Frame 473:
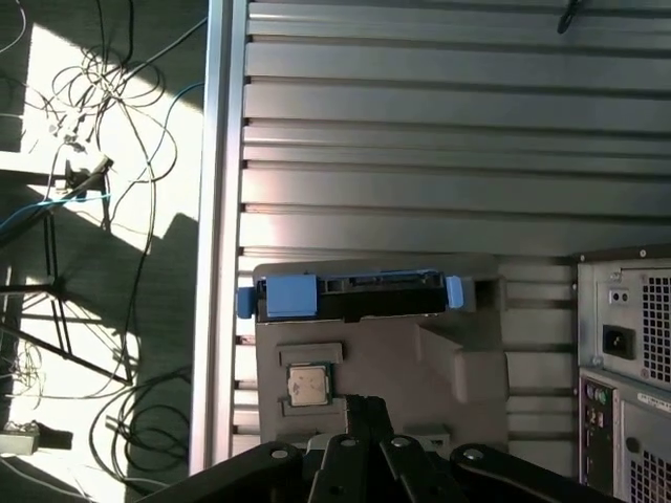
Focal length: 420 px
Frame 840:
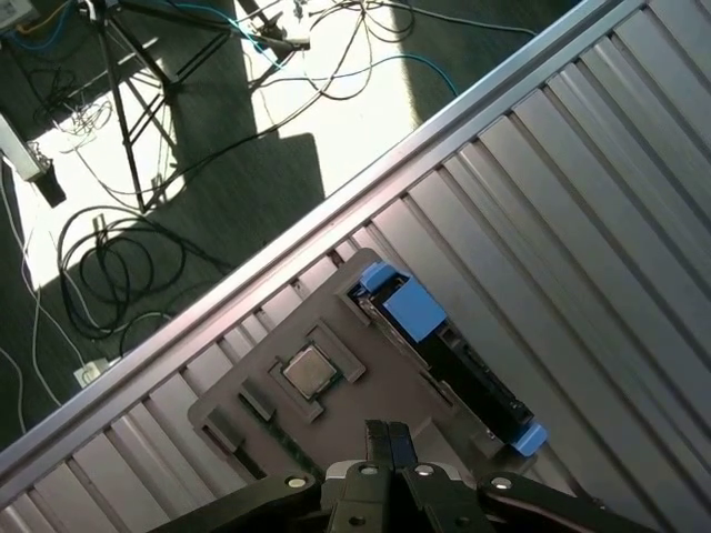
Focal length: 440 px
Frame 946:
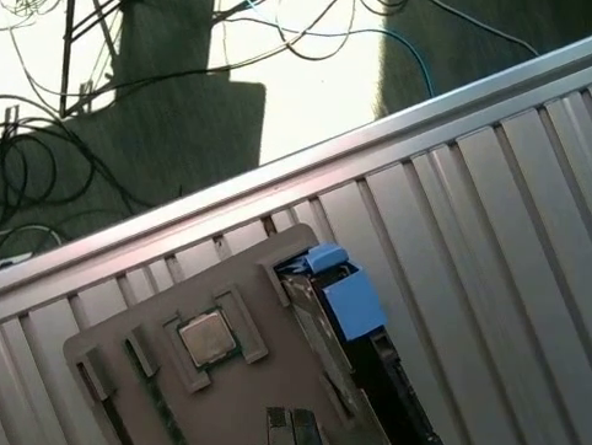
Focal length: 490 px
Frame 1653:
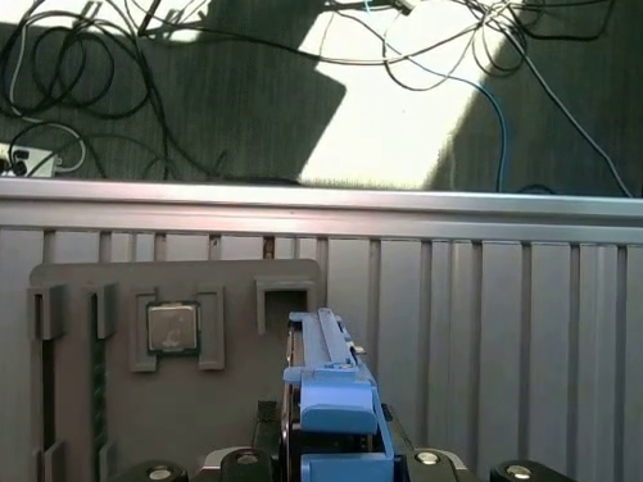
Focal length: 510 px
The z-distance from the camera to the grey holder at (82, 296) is 13.2 inches.
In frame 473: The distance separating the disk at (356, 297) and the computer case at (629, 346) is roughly 9.7 inches.
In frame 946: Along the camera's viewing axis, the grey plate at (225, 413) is 13.8 inches out.
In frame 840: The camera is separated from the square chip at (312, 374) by 13.8 inches.
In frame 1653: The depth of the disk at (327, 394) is 5.1 inches.
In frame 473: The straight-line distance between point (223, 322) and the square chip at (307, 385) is 3.7 inches.
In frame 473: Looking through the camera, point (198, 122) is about 48.2 inches away.
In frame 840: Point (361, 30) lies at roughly 48.7 inches from the camera.
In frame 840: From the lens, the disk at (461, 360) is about 8.7 inches away.
